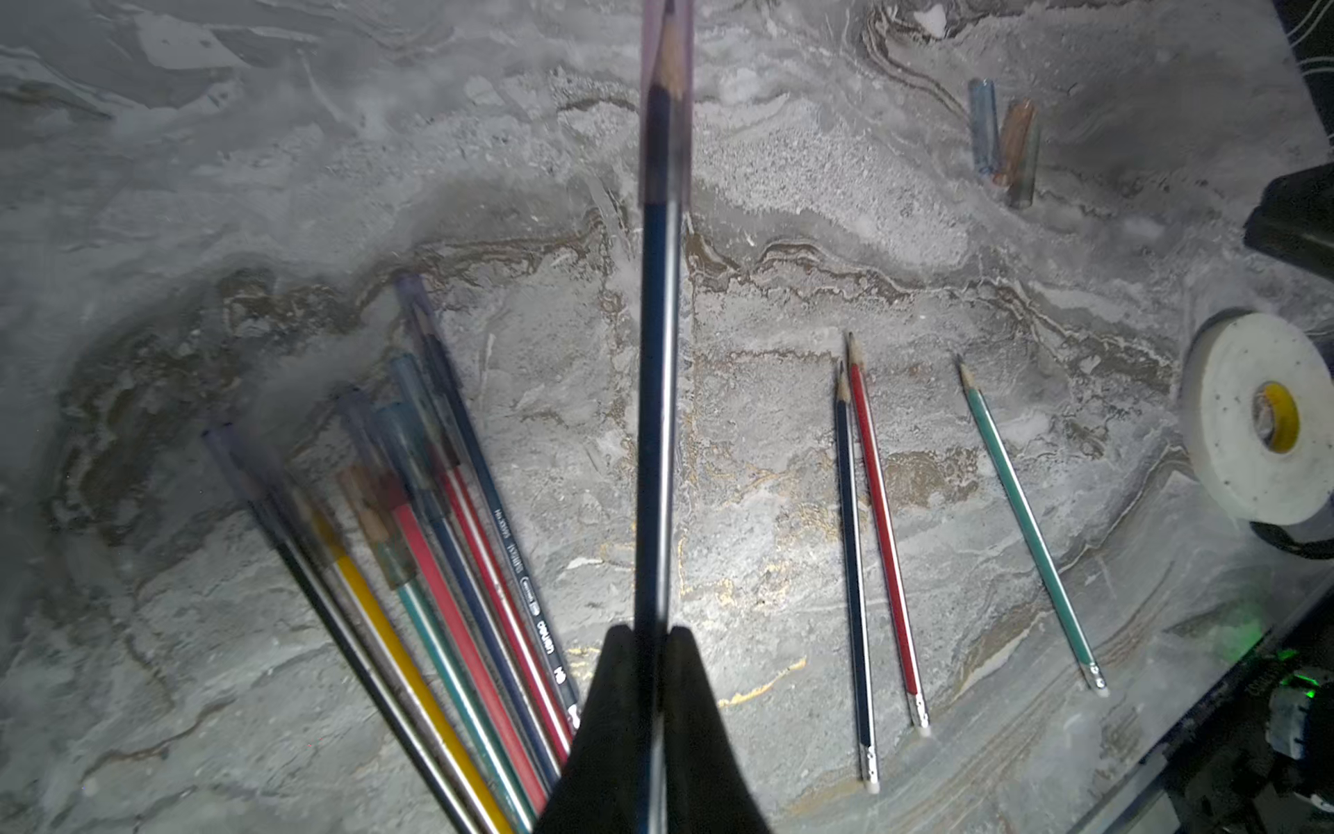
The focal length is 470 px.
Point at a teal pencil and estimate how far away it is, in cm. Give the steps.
Location: (1021, 508)
Opposite edges: (958, 362), (1101, 696)
Size in pixels = sqrt((1101 - 958)^2 + (696 - 362)^2) = 363 px
True size ≈ 18.4 cm
Depth = focal length * true size / size in pixels = 470 * 18.4 / 363 = 23.8 cm
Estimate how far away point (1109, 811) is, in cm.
24.8
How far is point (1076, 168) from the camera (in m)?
0.278
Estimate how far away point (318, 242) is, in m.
0.186
